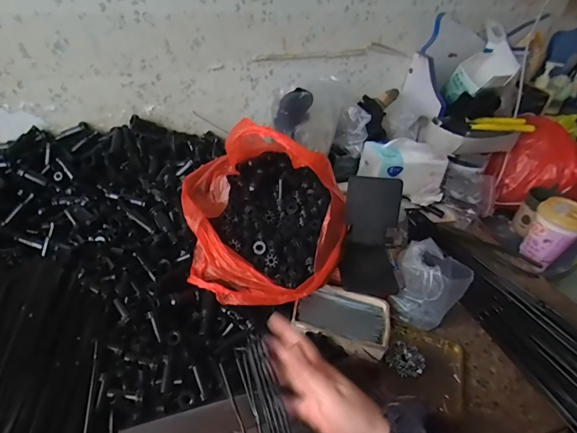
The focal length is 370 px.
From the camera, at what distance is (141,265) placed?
0.481 metres

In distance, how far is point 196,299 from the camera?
0.484 metres

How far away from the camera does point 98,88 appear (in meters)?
0.638

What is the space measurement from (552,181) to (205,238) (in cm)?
76.1

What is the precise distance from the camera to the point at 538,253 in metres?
0.744

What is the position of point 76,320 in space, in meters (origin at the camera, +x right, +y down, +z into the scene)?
(-0.243, 0.119, 0.411)

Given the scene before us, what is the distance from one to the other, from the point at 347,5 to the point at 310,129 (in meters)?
0.255

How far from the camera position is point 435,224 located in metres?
0.748

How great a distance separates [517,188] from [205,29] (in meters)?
0.738

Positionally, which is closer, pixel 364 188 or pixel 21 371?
pixel 21 371

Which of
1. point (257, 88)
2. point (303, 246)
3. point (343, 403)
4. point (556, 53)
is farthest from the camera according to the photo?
point (556, 53)

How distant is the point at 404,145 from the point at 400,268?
0.860 ft

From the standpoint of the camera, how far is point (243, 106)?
30.22 inches

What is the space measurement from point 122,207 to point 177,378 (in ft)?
0.841

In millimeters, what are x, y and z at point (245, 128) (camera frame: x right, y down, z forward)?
(-59, -118, 496)

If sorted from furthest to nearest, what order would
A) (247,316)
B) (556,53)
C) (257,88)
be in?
(556,53)
(257,88)
(247,316)

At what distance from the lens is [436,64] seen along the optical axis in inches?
34.63

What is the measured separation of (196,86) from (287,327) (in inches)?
20.28

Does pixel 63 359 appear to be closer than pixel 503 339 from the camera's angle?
Yes

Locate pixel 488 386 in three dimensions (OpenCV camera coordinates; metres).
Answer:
(0.256, 0.218, 0.495)

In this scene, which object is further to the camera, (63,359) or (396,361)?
(396,361)

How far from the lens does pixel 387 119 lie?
2.654ft

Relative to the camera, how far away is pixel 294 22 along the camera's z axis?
70.7 cm
